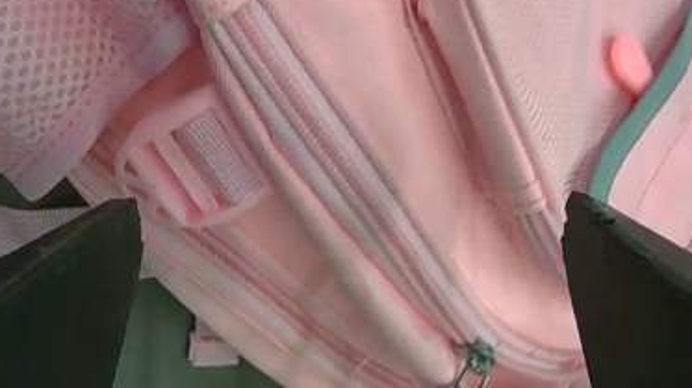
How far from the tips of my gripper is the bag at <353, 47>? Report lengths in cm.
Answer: 4.2 cm
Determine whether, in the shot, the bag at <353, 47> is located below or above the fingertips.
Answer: above
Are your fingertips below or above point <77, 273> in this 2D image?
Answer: above
